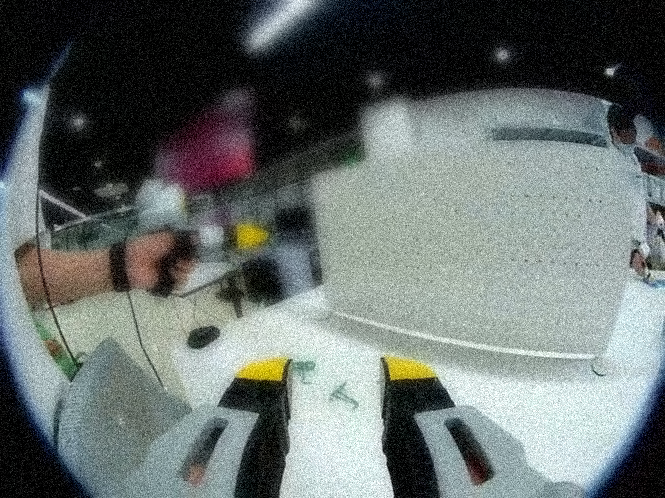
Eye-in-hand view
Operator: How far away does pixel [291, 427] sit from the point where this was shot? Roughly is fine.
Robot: 22 centimeters
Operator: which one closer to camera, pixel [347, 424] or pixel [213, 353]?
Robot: pixel [347, 424]
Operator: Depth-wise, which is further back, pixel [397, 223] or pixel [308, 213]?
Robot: pixel [308, 213]
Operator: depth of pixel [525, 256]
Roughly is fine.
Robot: 25 centimeters
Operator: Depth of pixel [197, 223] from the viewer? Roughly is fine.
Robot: 85 centimeters
